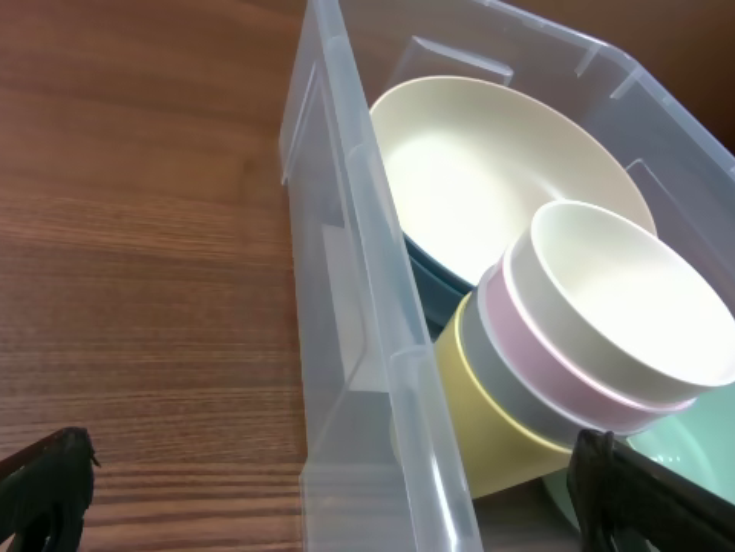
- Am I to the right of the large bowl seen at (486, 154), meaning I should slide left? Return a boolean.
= false
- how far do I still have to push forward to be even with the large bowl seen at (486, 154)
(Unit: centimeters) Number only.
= 31.0
